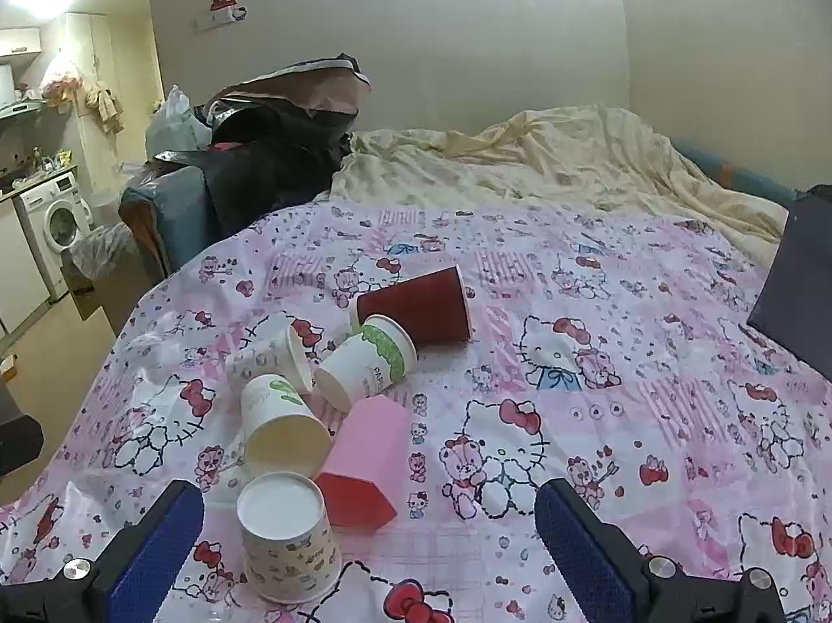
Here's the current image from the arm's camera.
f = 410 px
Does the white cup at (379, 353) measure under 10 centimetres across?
yes

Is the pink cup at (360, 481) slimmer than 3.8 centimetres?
no

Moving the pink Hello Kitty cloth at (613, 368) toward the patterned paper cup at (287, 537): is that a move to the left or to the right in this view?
left

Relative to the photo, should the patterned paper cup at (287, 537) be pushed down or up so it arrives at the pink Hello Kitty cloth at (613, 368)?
up

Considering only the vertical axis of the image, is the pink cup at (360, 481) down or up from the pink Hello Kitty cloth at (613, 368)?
down

